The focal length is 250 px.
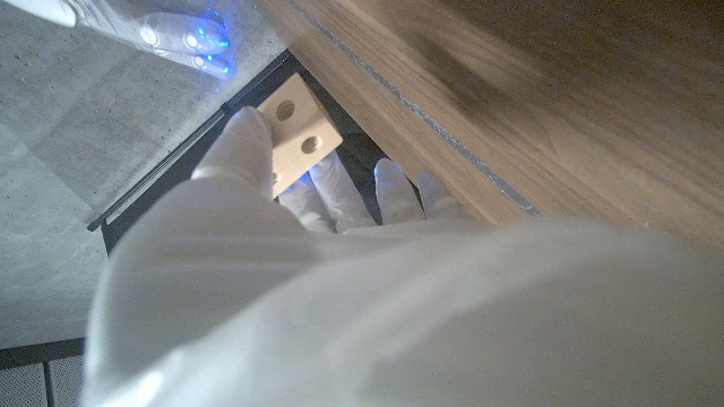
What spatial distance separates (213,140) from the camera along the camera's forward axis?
31.74 inches

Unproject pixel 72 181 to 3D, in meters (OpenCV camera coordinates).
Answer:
(-0.842, -0.076, 0.753)

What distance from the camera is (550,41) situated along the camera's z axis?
0.13 m

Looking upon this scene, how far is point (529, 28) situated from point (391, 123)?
0.29 metres

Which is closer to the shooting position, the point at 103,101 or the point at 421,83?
the point at 421,83

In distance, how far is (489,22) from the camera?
0.15 metres

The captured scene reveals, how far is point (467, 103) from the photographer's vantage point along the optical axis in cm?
21.2

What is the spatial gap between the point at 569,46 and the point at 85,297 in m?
1.62

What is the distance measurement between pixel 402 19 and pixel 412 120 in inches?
5.16

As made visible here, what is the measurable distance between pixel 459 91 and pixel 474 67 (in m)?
0.03

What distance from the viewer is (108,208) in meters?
0.87

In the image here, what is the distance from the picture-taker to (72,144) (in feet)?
2.27

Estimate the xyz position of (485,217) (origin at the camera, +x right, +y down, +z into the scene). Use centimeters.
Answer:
(17.2, 1.0, 33.7)

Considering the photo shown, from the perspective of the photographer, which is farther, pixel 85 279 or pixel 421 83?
pixel 85 279

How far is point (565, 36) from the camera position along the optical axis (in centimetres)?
11.9

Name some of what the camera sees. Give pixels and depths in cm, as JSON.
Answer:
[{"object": "wooden block", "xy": [296, 143], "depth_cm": 12.0}]

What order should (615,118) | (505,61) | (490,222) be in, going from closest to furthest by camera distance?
(615,118) < (505,61) < (490,222)

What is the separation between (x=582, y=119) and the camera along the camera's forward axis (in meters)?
0.14
